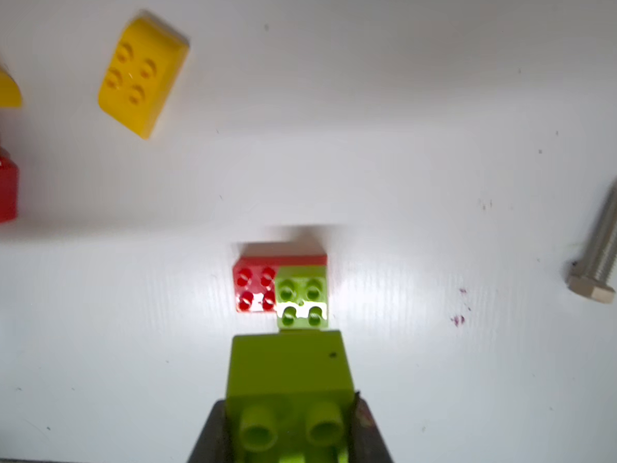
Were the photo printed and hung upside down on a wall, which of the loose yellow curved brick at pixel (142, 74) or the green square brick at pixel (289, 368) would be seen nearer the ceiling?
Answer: the green square brick
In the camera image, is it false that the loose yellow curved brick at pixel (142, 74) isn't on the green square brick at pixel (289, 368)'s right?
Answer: no
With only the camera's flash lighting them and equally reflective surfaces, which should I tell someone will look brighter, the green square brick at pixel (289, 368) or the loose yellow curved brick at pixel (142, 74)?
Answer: the green square brick
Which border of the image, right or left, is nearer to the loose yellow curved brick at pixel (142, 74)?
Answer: left
